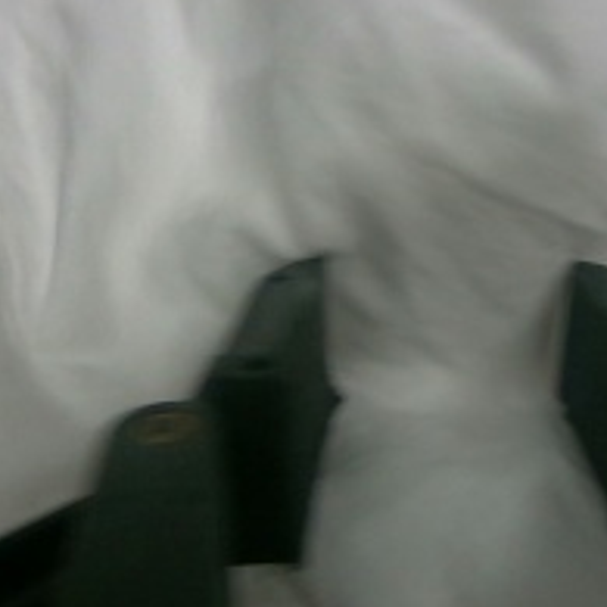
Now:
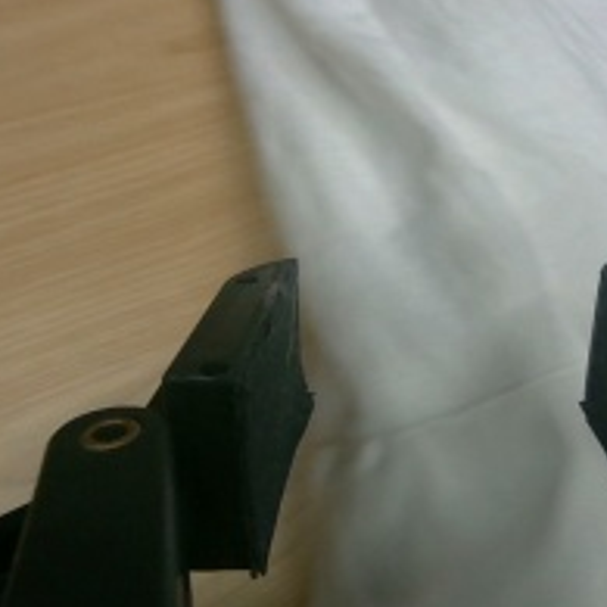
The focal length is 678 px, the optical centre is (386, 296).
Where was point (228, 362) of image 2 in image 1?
on the gripper
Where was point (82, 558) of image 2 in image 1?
on the gripper
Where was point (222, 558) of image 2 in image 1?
on the gripper
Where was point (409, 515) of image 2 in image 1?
out of view
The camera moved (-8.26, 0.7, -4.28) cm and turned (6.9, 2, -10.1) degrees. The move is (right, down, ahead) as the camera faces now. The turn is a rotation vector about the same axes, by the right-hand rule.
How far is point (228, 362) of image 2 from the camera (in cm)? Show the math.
Same point in image 1: it moves with the camera, so can't triangulate
Depth ≈ 7.6 cm
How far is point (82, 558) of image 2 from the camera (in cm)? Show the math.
Same point in image 1: it moves with the camera, so can't triangulate
Depth ≈ 5.4 cm
